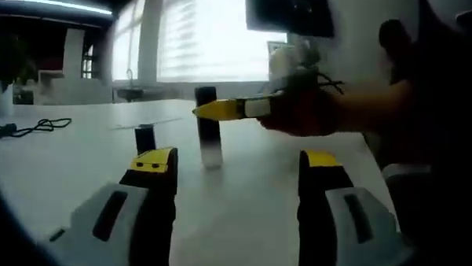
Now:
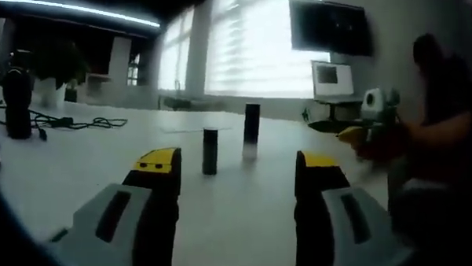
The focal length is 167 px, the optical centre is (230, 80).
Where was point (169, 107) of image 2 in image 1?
[122, 99]
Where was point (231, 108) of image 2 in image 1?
[183, 95]
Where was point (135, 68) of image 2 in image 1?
[89, 61]
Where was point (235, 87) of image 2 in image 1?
[188, 73]
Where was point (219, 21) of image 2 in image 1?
[171, 5]
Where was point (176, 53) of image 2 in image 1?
[128, 41]
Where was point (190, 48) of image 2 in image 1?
[142, 35]
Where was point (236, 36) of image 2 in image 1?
[189, 20]
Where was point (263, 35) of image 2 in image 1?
[216, 18]
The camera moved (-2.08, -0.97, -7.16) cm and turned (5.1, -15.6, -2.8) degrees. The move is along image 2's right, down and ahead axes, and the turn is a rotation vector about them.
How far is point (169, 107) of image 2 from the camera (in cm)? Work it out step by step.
Same point in image 1: (122, 99)
Lens distortion: too large to triangulate
Depth by eye: about 243.2 cm
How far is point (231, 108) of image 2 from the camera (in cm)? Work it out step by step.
Same point in image 1: (183, 95)
Lens distortion: small
With the camera's turn undone = (183, 95) rotated by (-5.1, 15.6, 2.8) degrees = (228, 108)
Shift in x = 228 - 231 = -3 px, too small to triangulate
Depth by eye: about 200.7 cm
